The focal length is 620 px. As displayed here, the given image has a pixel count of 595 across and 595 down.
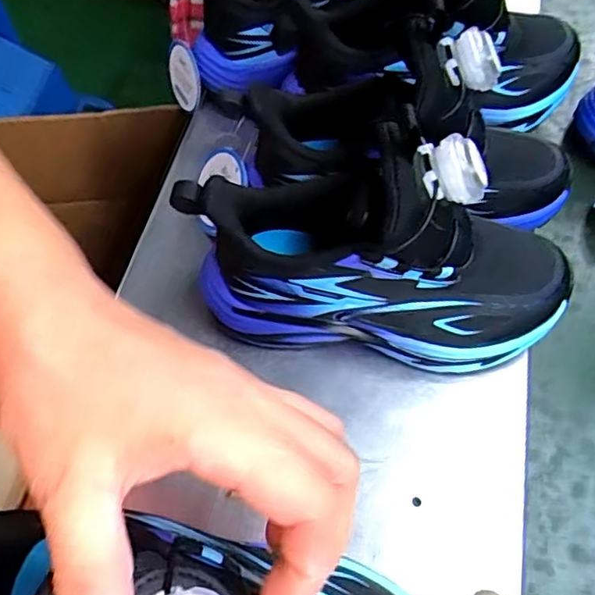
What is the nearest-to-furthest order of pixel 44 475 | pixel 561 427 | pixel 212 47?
pixel 44 475
pixel 561 427
pixel 212 47

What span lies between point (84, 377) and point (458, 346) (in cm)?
20.5

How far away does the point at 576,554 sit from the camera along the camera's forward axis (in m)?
0.31

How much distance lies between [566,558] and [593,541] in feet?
0.06

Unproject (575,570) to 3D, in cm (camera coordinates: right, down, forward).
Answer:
(13.8, 13.5, 30.6)

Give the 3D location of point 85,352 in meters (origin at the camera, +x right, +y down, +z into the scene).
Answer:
(-0.061, 0.016, 0.179)

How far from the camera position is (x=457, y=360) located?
32.7 cm

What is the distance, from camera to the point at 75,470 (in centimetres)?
17.1

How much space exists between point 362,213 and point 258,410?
134mm

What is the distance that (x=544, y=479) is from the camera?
329 mm

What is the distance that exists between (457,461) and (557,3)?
1.439 ft

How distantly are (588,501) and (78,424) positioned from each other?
270 mm

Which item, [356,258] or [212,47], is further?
[212,47]

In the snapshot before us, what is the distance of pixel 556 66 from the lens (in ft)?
1.35

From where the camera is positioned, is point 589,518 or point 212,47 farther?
point 212,47

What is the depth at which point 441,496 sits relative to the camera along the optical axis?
0.31 meters

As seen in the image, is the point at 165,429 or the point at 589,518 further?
the point at 589,518

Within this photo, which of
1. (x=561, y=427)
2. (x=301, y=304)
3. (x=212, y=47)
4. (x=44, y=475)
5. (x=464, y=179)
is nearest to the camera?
(x=44, y=475)

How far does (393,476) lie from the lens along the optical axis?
1.017 ft

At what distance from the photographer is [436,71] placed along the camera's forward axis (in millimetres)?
300

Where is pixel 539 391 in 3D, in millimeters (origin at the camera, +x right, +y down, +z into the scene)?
(138, 54, 352)

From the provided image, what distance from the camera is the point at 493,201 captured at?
0.35 metres
